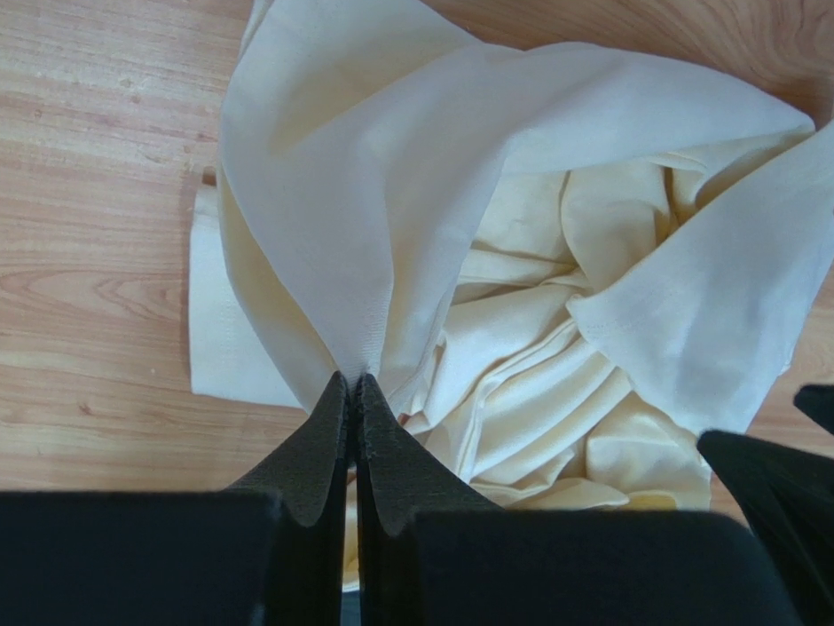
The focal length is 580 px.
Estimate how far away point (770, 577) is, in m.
0.03
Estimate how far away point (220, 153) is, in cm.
21.6
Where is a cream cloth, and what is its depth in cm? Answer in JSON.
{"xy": [465, 149], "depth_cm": 21.9}
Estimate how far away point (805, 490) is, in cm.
18.8
